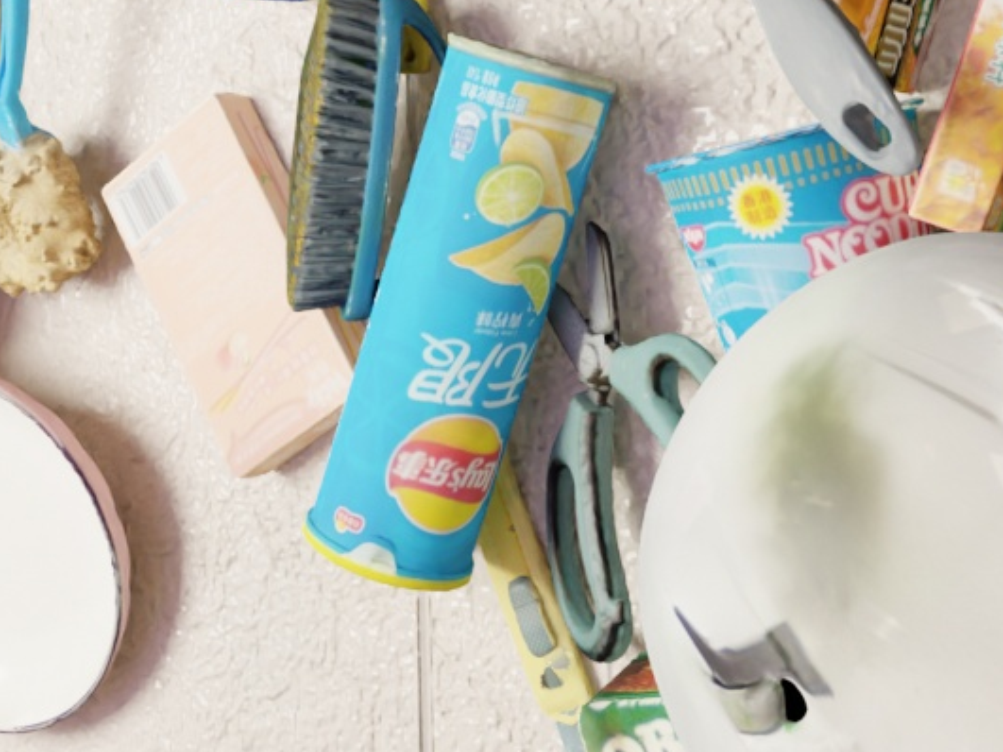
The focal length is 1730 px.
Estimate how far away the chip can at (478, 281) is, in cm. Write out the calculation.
Edges: (537, 59), (379, 583)
Actual size parallel to the image plane ≈ 21.7 cm
Apparent size = √((537 − 379)² + (583 − 59)²) = 547 px
Depth = focal length × actual size ÷ apparent size = 1730 × 21.7 ÷ 547 = 68.6 cm
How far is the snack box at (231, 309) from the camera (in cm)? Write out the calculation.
Edges: (170, 131), (316, 443)
Actual size parallel to the image plane ≈ 15.7 cm
Apparent size = √((316 − 170)² + (443 − 131)²) = 344 px
Depth = focal length × actual size ÷ apparent size = 1730 × 15.7 ÷ 344 = 79.0 cm
